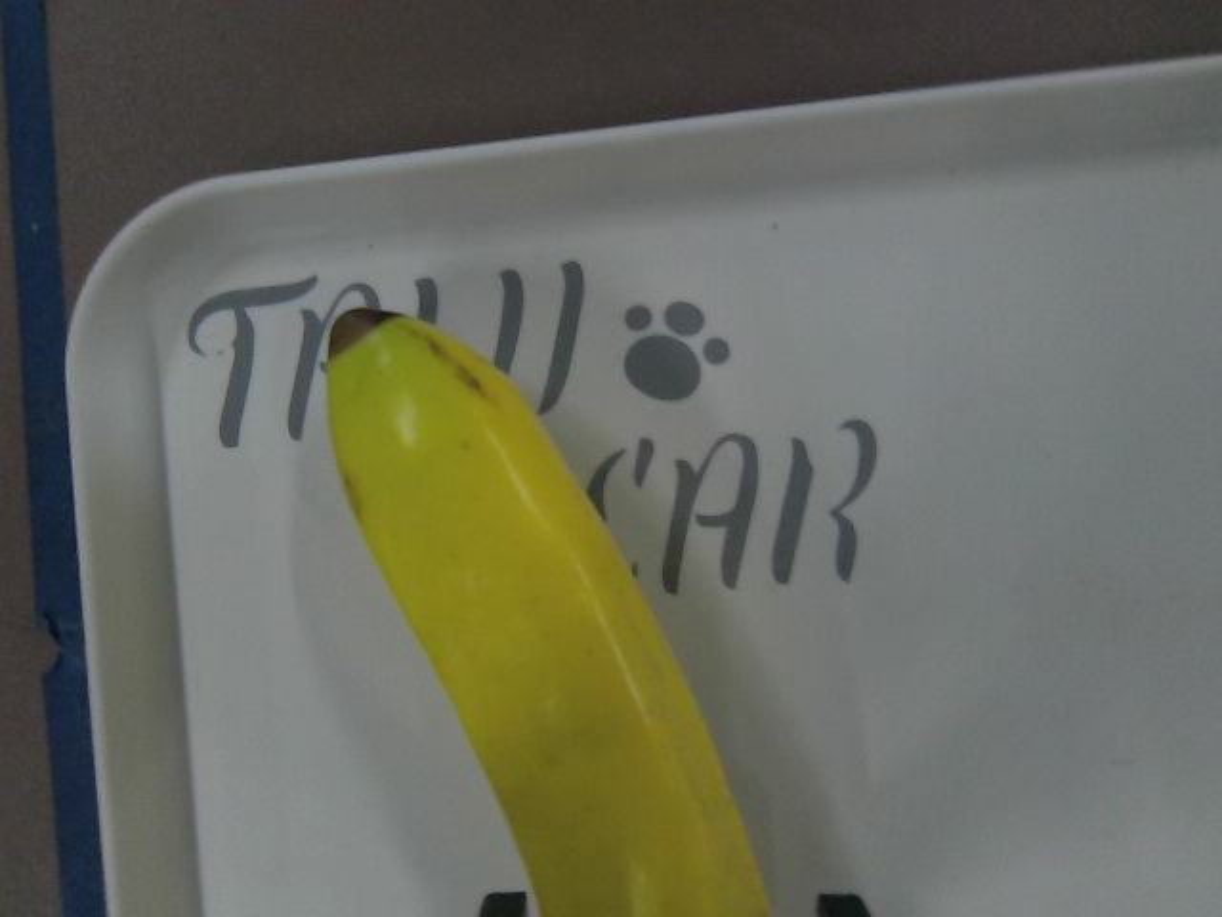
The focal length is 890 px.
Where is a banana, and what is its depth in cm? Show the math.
Pixel: (520, 597)
Endpoints: (436, 670), (633, 577)
Span in pixels = √((633 - 436)² + (670 - 577)²) = 218 px
Actual span ≈ 3.5 cm
Distance = focal length × actual span / span in pixels = 890 × 3.5 / 218 = 14.3 cm
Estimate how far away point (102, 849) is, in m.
0.160
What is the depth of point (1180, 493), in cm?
15.9
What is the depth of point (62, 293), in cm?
17.8
